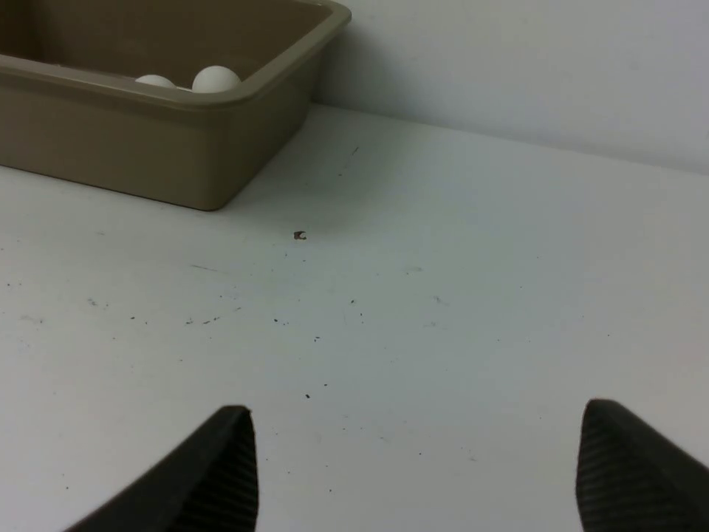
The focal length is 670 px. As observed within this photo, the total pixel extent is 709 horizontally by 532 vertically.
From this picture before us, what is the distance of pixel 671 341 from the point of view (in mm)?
371

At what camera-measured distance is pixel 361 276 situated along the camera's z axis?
1.341 feet

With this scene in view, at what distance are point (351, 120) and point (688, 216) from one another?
0.285 metres

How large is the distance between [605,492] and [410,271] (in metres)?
0.314

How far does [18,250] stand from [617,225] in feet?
1.287

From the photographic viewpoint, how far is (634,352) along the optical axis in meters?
0.363

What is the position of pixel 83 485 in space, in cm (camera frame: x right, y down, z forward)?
(-11.2, 9.1, 28.6)

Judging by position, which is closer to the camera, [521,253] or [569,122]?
[521,253]

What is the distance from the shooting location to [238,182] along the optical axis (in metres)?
0.468

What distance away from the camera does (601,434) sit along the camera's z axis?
103mm

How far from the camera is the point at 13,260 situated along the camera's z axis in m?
0.410

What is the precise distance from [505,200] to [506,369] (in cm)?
17.8

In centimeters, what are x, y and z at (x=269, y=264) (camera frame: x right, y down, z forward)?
(-5.2, -0.1, 41.7)

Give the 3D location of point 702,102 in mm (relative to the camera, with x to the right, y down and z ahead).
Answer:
(279, -131, 526)

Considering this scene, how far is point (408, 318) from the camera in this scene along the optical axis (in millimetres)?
379

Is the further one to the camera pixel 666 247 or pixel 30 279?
pixel 666 247

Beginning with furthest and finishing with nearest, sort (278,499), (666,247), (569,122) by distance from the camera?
(569,122) → (666,247) → (278,499)

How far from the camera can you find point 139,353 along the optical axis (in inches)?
13.77

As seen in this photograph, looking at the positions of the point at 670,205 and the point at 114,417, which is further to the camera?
the point at 670,205

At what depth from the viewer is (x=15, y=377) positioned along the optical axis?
335mm

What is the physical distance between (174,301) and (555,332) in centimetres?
21.6

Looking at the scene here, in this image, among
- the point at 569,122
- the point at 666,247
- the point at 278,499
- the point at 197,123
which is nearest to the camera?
the point at 278,499

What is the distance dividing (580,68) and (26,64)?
398 mm
